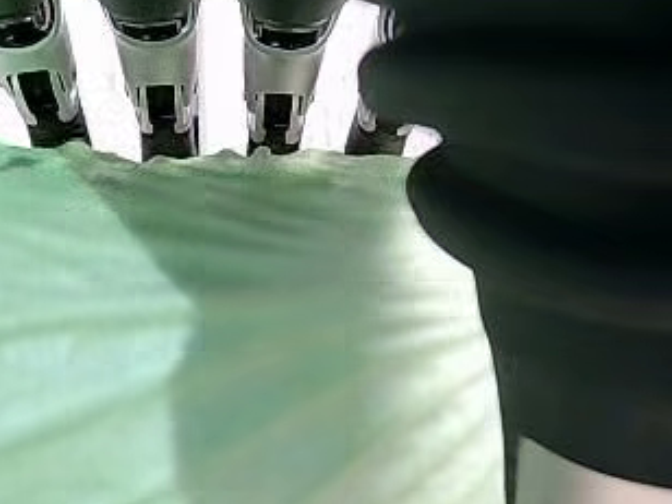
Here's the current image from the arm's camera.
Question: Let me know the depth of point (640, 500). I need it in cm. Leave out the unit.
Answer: 7.0

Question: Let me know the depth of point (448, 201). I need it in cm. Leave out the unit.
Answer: 7.0

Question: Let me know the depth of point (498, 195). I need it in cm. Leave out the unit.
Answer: 6.6

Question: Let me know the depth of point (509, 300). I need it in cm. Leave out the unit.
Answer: 6.9

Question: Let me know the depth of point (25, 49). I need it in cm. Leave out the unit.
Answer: 11.1

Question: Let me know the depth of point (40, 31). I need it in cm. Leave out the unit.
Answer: 11.0

